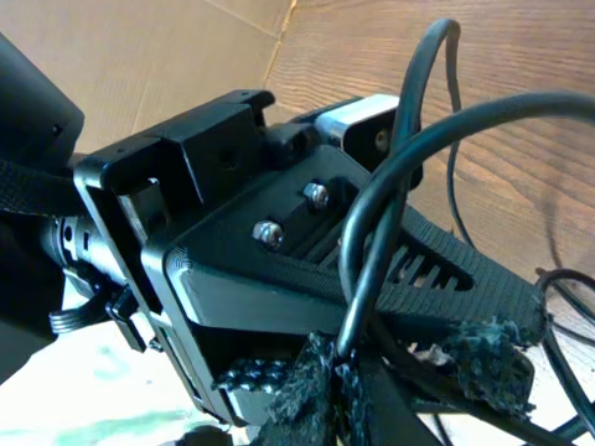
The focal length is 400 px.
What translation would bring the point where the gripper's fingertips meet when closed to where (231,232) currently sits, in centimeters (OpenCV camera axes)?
(-2.2, -3.2, 0.2)

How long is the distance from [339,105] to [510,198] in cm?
25.2

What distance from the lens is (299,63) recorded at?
757 millimetres

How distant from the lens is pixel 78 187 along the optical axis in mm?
98

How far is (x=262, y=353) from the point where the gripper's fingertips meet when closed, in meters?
0.030

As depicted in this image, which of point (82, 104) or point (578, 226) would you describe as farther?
point (82, 104)

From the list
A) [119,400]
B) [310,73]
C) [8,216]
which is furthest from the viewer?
[119,400]

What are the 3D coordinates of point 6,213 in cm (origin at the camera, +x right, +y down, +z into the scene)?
(-10.9, -0.4, 15.9)

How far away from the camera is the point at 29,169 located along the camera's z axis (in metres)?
0.135

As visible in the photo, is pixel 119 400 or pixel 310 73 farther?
pixel 119 400

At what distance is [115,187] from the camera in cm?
9.5

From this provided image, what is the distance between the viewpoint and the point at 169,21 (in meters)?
0.754

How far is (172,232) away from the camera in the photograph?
0.097m

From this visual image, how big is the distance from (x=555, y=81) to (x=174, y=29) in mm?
669

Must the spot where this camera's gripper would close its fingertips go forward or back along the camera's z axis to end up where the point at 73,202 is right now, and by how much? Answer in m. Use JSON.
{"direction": "forward", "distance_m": 0.048}

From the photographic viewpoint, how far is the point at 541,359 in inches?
11.80

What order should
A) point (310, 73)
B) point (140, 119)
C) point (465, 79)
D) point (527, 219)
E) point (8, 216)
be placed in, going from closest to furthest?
point (8, 216), point (527, 219), point (465, 79), point (310, 73), point (140, 119)

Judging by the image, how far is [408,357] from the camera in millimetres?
86

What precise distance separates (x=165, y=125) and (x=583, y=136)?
332 millimetres

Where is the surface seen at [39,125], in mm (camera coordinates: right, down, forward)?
(-85, -32, 138)

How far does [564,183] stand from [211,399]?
1.047 ft

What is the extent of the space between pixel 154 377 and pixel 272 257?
111.3 cm

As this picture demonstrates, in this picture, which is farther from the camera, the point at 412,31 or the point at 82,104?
the point at 82,104

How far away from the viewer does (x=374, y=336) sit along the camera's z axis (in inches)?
3.22

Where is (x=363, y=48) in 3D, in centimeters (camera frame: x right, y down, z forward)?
(9.9, -25.9, 58.9)

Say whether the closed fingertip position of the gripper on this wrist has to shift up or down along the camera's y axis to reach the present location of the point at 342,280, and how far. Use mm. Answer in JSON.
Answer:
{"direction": "up", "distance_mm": 22}
